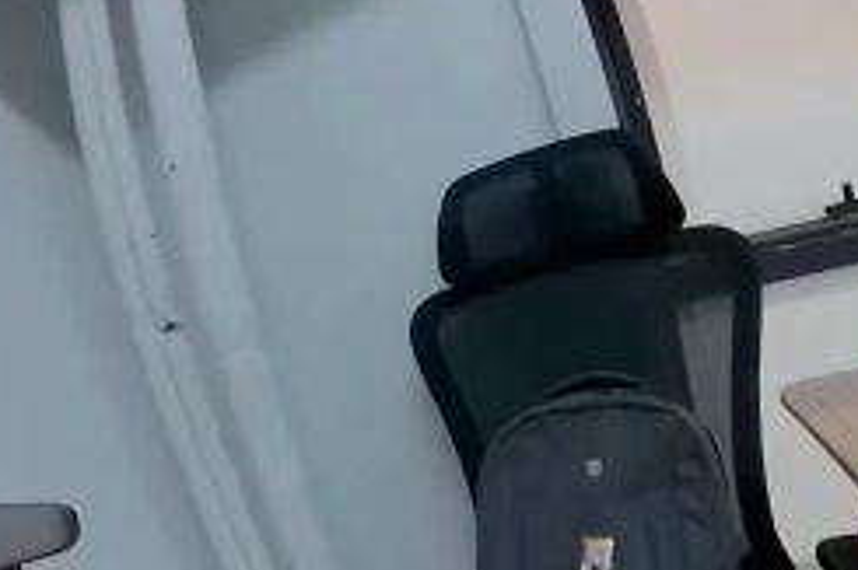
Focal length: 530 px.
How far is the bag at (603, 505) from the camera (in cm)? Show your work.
Actual size ≈ 35.5 cm
Edge pixels: (477, 476), (740, 537)
Size in pixels = √((740 − 477)² + (537 − 476)²) = 270 px
Distance from the camera = focal length × actual size ÷ size in pixels = 530 × 35.5 ÷ 270 = 69.7 cm
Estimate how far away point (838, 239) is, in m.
0.955
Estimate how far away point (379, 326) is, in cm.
97.6
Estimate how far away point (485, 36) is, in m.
0.809
